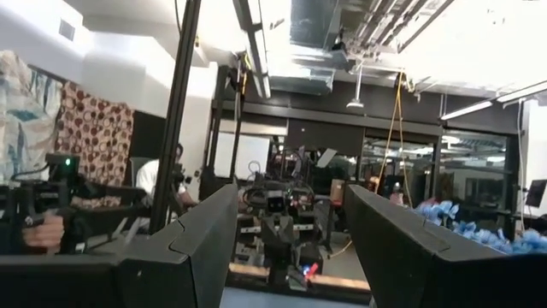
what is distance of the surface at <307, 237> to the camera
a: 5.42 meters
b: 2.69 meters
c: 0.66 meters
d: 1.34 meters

c

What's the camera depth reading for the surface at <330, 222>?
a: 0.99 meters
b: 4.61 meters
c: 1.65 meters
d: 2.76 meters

b

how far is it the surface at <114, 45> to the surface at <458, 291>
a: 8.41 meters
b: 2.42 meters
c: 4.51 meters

c

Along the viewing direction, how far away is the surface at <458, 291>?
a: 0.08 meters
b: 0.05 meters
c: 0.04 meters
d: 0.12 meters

b

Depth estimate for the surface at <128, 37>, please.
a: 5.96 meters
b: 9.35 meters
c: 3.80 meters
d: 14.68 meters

c

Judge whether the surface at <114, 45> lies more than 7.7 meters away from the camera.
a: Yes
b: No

b

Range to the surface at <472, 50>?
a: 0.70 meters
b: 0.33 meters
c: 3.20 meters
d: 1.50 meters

c

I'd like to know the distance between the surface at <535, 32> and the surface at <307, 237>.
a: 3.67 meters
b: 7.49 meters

a

